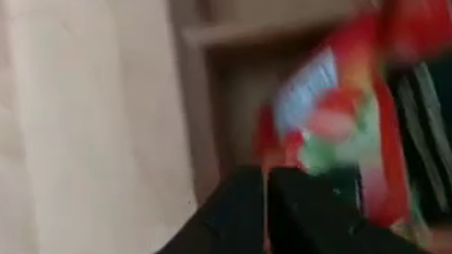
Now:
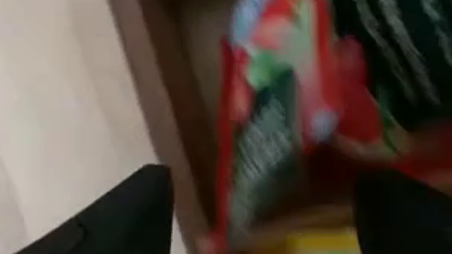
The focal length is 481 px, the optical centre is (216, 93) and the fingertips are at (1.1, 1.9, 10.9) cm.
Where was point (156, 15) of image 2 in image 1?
[214, 83]
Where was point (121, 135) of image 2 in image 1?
[149, 177]
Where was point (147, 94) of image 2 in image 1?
[202, 155]
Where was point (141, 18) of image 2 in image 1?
[206, 85]
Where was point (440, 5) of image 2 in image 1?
out of view
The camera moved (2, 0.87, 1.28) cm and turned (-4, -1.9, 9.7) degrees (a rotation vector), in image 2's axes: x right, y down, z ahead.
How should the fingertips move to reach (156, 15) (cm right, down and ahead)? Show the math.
Same point in image 1: (214, 83)
Lens distortion: small
Without the rotation = (214, 83) rotated by (4, 1.9, -9.7) degrees = (225, 49)
Shift in x = 225 − 156 = 69 px
Pixels from centre = 225 − 216 = 9 px
Depth = (focal length × move right − pixels from centre × move ahead) / shift = (481 × 2 − 9 × 1.28) / 69 = (962 − 11.52) / 69 = 950.48 / 69 = 13.8 cm
Right of the camera = (x − centre x) × depth / focal length = (156 − 216) × 13.8 / 481 = -1.7 cm
Down from the camera = (y − centre y) × depth / focal length = (15 − 93) × 13.8 / 481 = -2.2 cm
Offset = (right, down, depth) − fingertips = (-1.7, -2.2, 13.8) − (1.1, 1.9, 10.9) = (-2.8, -4.1, 2.9) cm
Would the fingertips close on that exact spot? no
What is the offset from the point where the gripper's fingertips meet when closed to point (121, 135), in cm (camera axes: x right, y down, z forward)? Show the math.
Same point in image 1: (149, 177)
Lens distortion: small
Without the rotation = (149, 177) rotated by (4, 1.9, -9.7) degrees = (178, 151)
Shift in x = 178 − 121 = 57 px
Pixels from centre = 178 − 216 = -38 px
Depth = (focal length × move right − pixels from centre × move ahead) / shift = (481 × 2 − (-38) × 1.28) / 57 = (962 − (-48.64)) / 57 = 1010.64 / 57 = 17.7 cm
Right of the camera = (x − centre x) × depth / focal length = (121 − 216) × 17.7 / 481 = -3.5 cm
Down from the camera = (y − centre y) × depth / focal length = (135 − 93) × 17.7 / 481 = 1.5 cm
Offset = (right, down, depth) − fingertips = (-3.5, 1.5, 17.7) − (1.1, 1.9, 10.9) = (-4.6, -0.4, 6.8) cm
Would the fingertips close on that exact spot? no
